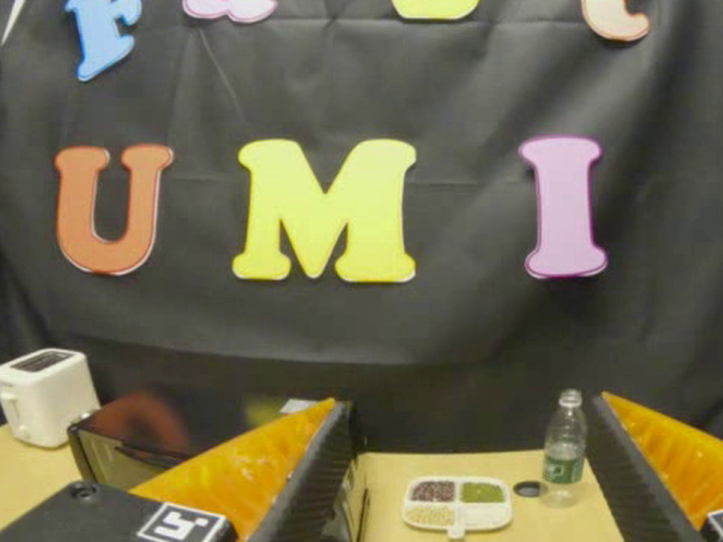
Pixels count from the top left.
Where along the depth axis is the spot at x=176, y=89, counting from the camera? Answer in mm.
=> 938 millimetres
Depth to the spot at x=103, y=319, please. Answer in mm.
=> 922 millimetres
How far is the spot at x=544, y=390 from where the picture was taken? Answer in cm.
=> 87.4 centimetres
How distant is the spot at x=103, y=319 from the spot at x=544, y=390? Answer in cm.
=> 91.6 centimetres
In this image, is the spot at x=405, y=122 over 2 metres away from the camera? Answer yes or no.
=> no
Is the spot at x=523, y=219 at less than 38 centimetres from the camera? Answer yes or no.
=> no
